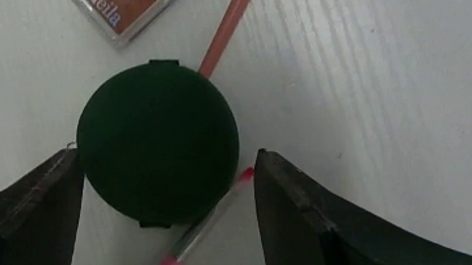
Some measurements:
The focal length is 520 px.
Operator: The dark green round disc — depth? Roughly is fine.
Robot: approximately 16cm
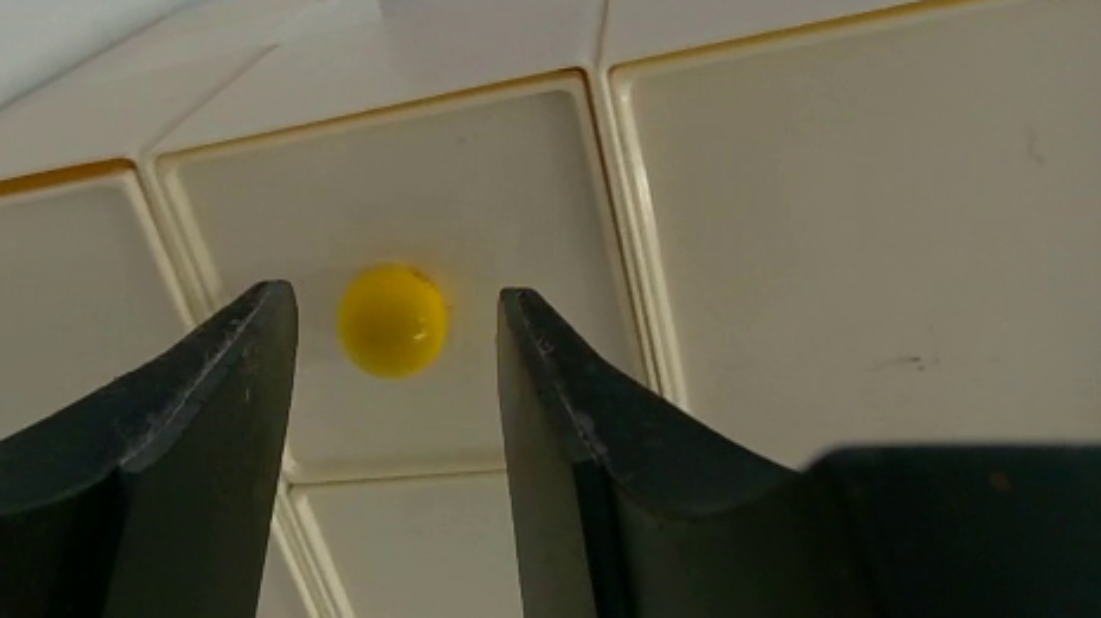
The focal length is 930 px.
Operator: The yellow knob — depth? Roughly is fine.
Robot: approximately 16cm
